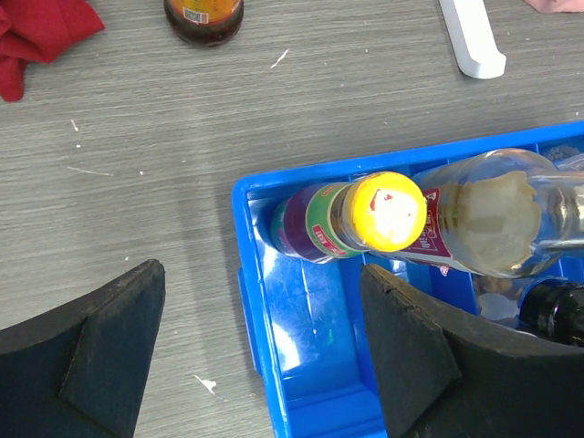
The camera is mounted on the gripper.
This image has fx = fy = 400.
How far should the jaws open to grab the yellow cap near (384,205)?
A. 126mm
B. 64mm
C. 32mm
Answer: C. 32mm
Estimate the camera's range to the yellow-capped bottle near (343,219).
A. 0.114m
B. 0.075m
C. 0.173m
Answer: C. 0.173m
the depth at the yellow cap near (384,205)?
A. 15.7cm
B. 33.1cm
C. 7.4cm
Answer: A. 15.7cm
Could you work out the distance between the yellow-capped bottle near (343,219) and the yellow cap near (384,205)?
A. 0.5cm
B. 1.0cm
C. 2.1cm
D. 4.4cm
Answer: C. 2.1cm
